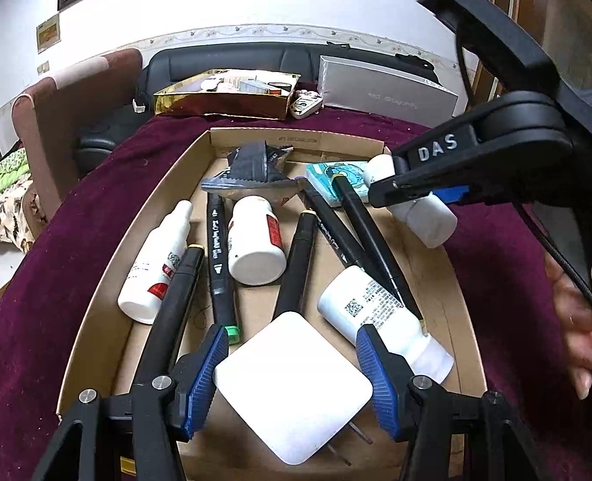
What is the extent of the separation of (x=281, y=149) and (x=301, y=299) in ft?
0.594

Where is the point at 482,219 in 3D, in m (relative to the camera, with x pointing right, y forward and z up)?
(0.225, 0.264, 0.030)

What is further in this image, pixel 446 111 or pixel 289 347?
pixel 446 111

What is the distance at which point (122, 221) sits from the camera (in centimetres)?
19.9

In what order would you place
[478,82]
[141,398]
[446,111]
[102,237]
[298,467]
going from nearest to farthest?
[141,398] < [298,467] < [102,237] < [446,111] < [478,82]

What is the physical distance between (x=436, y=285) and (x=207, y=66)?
60.85 inches

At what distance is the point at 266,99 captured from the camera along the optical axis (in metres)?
0.361

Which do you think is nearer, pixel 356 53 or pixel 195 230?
pixel 195 230

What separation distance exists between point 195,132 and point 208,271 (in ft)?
0.885

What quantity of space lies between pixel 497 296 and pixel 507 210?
0.198 metres

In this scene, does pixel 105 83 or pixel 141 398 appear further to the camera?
pixel 105 83

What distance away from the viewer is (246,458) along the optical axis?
9.1 centimetres

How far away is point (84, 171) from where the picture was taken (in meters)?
0.958

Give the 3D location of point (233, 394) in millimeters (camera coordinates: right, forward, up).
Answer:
(-21, 79, -53)

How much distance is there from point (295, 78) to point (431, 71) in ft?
4.204

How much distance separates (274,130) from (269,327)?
0.758 ft

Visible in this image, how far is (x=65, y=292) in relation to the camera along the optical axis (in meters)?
0.139

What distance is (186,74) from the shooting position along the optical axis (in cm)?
119.4

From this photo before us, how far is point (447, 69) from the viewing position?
132.9 centimetres

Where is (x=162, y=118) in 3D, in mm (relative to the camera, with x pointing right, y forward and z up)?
(-217, 369, 207)

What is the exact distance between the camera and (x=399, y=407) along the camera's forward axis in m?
0.063

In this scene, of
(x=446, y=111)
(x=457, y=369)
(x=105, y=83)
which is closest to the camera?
(x=457, y=369)

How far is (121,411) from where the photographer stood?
0.183ft
